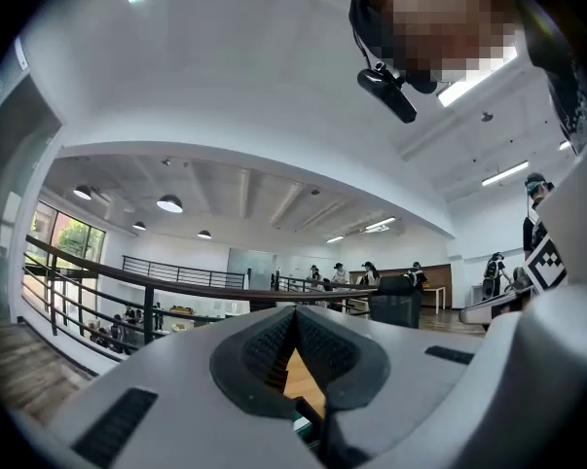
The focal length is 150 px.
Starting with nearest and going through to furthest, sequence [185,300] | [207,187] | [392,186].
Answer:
[392,186] → [207,187] → [185,300]

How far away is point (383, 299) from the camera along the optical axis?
1.129m

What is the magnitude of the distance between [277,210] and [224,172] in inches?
102.84

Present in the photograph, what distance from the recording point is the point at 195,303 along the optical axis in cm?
495.4

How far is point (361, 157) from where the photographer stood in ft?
6.080

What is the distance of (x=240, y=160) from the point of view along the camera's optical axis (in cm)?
126.2

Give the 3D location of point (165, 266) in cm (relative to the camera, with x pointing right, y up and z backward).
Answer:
(-542.5, -133.8, -496.1)

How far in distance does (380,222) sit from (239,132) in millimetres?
4571

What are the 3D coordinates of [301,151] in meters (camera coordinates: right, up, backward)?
(0.083, 0.892, -1.443)

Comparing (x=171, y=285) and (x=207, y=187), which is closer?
(x=171, y=285)

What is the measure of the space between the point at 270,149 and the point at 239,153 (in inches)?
11.71

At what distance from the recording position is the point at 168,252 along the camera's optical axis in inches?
199.51

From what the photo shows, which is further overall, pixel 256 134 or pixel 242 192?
pixel 242 192

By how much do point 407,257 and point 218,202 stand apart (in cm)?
718.4

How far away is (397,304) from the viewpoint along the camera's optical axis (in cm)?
105.7

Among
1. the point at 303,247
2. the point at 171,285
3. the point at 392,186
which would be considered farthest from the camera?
the point at 303,247

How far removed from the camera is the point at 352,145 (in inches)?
73.20

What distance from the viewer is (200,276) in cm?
547.6

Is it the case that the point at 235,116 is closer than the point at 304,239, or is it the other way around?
the point at 235,116

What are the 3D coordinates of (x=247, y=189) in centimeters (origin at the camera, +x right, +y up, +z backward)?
(-144.5, 143.3, -441.2)

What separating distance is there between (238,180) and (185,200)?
2.660 meters

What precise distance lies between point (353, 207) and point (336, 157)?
3.417m

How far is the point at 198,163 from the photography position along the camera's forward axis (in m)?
3.208
